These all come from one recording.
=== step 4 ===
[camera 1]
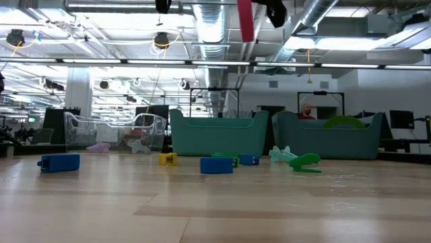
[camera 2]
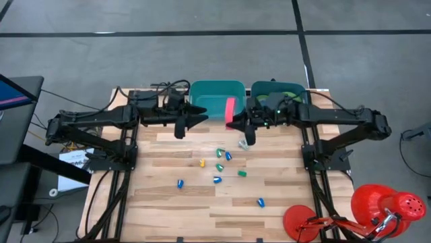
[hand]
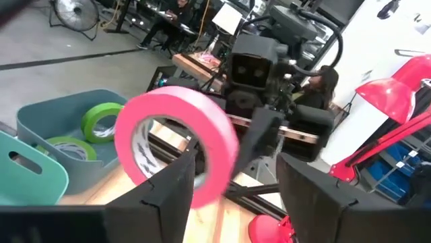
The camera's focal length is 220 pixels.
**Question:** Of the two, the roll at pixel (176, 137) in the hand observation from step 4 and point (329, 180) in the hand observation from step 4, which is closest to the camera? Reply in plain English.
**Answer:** Between the roll at pixel (176, 137) in the hand observation from step 4 and point (329, 180) in the hand observation from step 4, the one more in the foreground is point (329, 180) in the hand observation from step 4.

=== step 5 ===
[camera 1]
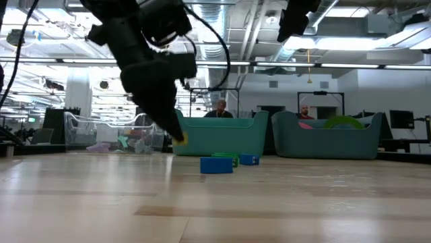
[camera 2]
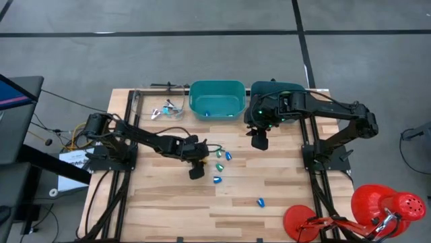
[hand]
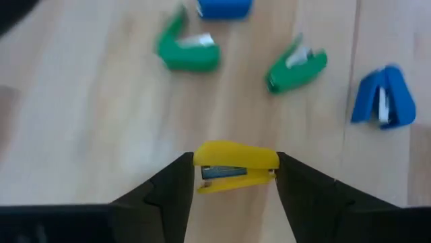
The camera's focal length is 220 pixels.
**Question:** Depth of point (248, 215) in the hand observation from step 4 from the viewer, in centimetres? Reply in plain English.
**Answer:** The camera sees point (248, 215) in the hand observation from step 4 at a depth of 67.8 cm.

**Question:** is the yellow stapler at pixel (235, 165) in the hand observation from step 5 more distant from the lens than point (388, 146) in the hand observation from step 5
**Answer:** No

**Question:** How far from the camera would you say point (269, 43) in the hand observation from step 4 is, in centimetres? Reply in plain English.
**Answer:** The camera sees point (269, 43) in the hand observation from step 4 at a depth of 22.5 cm.

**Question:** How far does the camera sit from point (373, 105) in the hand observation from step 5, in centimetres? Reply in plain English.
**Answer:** The z-distance from the camera to point (373, 105) in the hand observation from step 5 is 14.2 cm.

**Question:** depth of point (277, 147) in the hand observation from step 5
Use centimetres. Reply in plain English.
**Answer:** The camera is separated from point (277, 147) in the hand observation from step 5 by 14.3 cm.

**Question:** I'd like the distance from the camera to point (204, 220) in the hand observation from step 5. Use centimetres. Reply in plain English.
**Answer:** Point (204, 220) in the hand observation from step 5 has a depth from the camera of 13.5 cm.

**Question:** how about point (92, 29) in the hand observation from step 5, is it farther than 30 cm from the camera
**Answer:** No

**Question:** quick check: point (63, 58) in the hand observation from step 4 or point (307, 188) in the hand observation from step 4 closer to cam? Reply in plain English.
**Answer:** From the camera's viewpoint, the closer of point (63, 58) in the hand observation from step 4 and point (307, 188) in the hand observation from step 4 is point (307, 188) in the hand observation from step 4.

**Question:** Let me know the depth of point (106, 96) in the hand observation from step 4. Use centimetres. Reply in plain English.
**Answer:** The camera is separated from point (106, 96) in the hand observation from step 4 by 60.5 cm.

